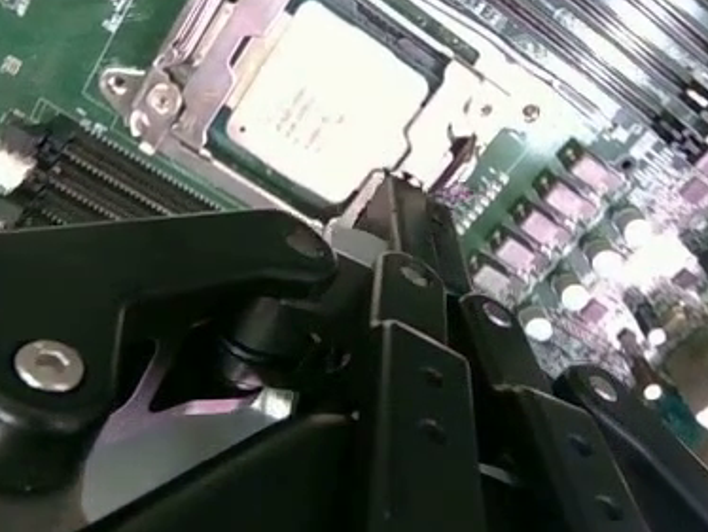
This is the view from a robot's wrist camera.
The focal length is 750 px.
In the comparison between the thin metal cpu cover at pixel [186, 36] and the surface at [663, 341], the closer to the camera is the thin metal cpu cover at pixel [186, 36].
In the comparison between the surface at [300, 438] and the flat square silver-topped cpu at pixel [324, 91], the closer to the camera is the surface at [300, 438].
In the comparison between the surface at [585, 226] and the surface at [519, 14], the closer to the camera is the surface at [519, 14].
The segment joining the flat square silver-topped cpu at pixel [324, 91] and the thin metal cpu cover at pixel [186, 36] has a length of 0.04m.
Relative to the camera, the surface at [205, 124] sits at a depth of 0.19m.
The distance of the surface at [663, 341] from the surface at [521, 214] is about 0.07m.
